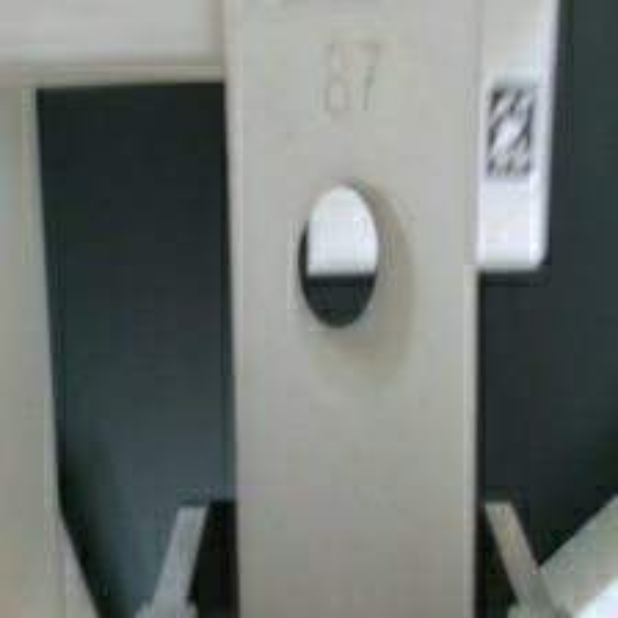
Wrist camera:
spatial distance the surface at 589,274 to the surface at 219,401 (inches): 7.3
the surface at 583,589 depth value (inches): 7.6
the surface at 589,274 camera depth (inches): 8.3
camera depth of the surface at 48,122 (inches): 8.5
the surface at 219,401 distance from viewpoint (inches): 9.0
